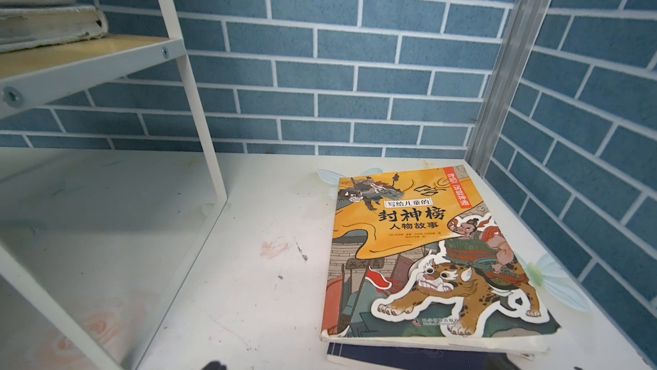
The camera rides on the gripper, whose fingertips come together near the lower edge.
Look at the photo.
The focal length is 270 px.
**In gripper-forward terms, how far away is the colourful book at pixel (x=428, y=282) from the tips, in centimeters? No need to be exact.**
About 13cm

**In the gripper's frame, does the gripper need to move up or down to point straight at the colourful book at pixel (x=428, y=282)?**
Down

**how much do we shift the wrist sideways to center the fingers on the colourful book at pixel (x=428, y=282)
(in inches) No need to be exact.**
3in right

